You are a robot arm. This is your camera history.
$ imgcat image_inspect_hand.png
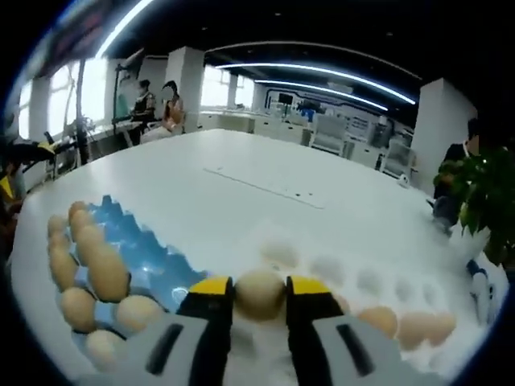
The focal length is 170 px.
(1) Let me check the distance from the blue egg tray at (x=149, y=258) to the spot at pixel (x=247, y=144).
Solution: about 61.8cm
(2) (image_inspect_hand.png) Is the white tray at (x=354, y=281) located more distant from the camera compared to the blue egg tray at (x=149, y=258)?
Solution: yes
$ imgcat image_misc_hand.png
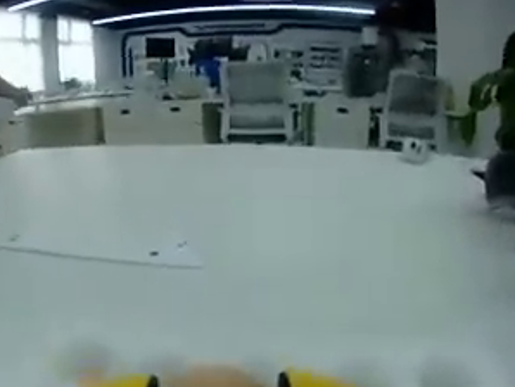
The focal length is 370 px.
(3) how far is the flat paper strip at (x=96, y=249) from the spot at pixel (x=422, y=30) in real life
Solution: about 637.9cm
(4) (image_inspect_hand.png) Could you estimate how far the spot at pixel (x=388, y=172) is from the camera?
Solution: about 189.4cm
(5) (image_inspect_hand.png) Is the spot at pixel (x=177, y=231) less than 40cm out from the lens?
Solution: yes
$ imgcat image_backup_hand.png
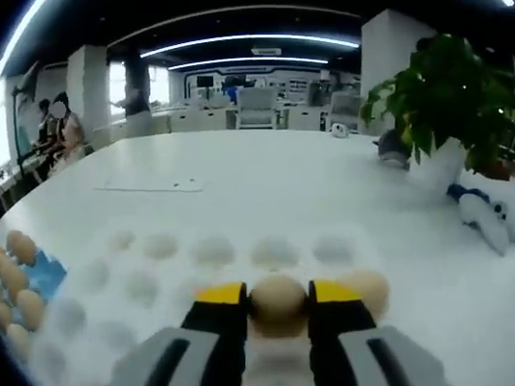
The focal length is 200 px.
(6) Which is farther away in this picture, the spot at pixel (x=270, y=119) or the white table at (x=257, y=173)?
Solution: the spot at pixel (x=270, y=119)
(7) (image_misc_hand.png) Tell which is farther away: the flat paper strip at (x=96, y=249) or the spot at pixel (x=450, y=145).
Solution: the spot at pixel (x=450, y=145)
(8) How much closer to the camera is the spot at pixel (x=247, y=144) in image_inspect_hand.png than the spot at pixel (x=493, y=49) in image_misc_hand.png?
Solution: 153.4cm
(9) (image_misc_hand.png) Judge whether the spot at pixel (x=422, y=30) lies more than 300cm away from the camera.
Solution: yes
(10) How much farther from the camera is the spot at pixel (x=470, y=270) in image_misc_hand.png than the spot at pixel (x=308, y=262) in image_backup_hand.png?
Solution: 14.8cm
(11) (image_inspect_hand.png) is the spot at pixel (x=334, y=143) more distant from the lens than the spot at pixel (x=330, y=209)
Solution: yes
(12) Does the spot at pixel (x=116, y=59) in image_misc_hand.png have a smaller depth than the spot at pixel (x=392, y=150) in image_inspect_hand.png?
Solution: no
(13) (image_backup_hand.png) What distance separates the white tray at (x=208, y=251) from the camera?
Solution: about 20.7cm
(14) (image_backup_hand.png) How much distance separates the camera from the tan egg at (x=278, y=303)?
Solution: about 9.1cm
